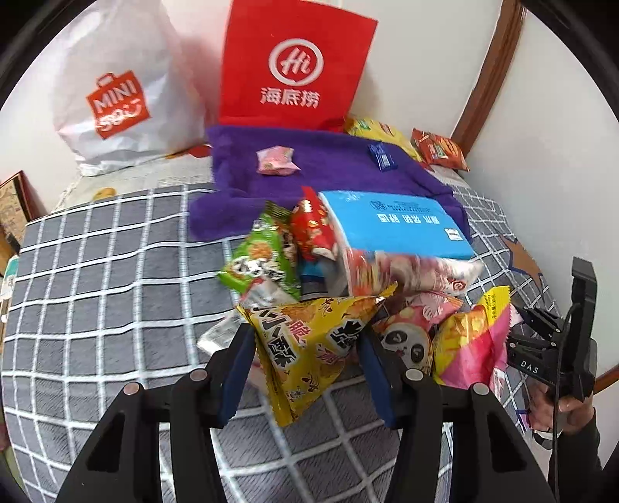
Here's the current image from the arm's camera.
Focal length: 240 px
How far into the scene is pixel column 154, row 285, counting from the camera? 17.4 cm
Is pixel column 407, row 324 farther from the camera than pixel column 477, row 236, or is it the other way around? Pixel column 477, row 236
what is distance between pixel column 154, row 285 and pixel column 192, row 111 28.2 cm
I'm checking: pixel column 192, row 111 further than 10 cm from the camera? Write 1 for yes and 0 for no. 1
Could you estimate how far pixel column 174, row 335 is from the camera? 15.5 cm
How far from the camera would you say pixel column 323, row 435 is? 13.0 cm
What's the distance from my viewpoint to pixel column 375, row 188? 33.2 cm
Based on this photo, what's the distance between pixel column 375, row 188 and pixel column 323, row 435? 32.1 cm
